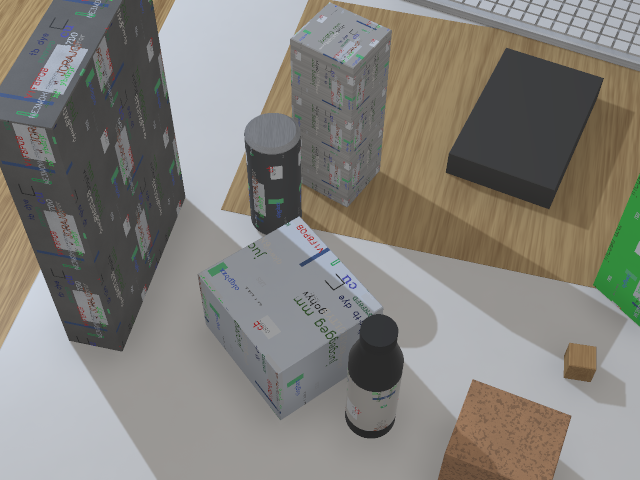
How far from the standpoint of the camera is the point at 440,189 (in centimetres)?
101.4

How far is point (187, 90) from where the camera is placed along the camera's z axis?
3.623 ft

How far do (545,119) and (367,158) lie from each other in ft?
0.693

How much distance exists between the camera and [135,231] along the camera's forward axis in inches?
33.98

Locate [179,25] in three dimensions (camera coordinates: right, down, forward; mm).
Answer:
(-175, -268, 1174)

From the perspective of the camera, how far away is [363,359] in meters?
0.749

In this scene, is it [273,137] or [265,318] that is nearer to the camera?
[265,318]

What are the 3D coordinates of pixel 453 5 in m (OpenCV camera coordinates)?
(0.167, -0.294, 1.179)

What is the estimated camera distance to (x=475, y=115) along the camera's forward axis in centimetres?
103.6

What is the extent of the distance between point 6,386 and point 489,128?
56.1 centimetres

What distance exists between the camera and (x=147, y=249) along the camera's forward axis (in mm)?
908

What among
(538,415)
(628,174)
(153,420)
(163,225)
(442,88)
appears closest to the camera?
(538,415)

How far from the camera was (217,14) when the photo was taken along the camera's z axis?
3.895 ft

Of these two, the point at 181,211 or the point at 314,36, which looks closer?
the point at 314,36

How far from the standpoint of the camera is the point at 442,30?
1170 millimetres

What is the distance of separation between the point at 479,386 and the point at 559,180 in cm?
29.2

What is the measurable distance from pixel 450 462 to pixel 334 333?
0.470 ft
